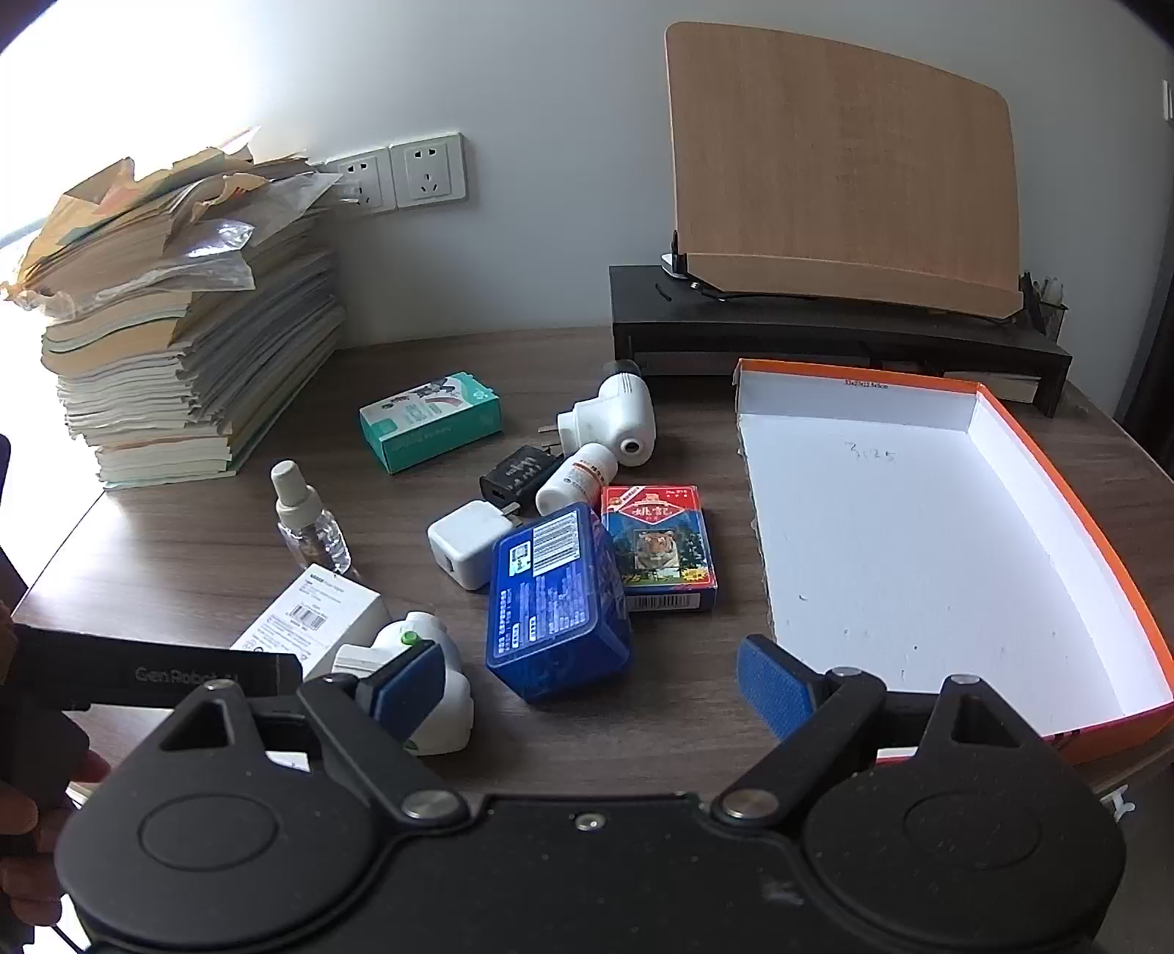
Input: What's the distance from my viewpoint to the wall sockets?
Output: 510 millimeters
Input: How far is the orange-rimmed white box lid at pixel column 908, row 529 located from the full wooden board at pixel column 844, row 161?
Output: 350 millimeters
Input: Seen from the camera, which is farther off, the black adapter or the whole red tiger card pack?
Output: the black adapter
